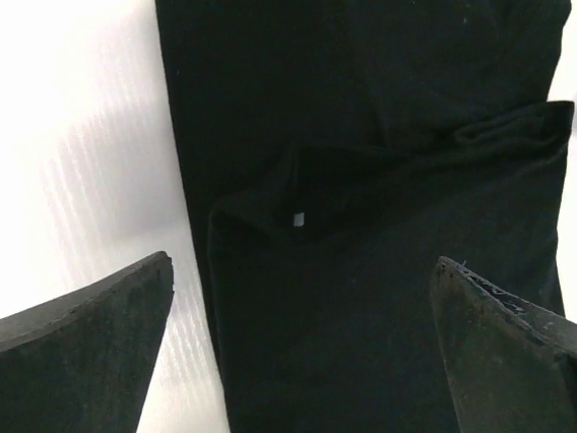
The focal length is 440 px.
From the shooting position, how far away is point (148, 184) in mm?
190

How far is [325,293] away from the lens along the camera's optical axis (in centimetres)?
22.7

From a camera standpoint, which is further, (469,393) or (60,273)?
(60,273)

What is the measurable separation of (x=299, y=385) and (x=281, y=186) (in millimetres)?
105

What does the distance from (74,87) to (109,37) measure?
0.024 meters

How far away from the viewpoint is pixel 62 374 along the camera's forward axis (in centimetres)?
8.9

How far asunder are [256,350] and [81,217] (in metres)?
0.099

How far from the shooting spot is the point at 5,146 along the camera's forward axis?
16.6 centimetres

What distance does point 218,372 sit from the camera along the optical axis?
0.217 meters

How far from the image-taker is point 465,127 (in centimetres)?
25.2

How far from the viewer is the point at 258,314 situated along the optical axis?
21.3cm

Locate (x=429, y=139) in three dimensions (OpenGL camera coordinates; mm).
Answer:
(79, 43, -241)

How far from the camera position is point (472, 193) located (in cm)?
26.4

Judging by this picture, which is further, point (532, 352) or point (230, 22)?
point (230, 22)

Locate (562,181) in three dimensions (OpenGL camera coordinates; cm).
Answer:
(20.1, 2.6, -30.5)

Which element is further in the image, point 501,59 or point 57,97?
point 501,59

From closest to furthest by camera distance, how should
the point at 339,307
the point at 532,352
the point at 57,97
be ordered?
the point at 532,352 → the point at 57,97 → the point at 339,307

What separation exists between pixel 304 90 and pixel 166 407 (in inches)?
6.34

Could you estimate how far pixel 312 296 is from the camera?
22.4 cm

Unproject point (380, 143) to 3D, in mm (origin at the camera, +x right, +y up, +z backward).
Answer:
(49, 38, -227)

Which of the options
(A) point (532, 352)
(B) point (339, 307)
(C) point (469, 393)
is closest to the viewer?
(A) point (532, 352)

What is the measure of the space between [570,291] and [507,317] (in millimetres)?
323

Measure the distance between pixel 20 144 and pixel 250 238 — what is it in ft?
0.317
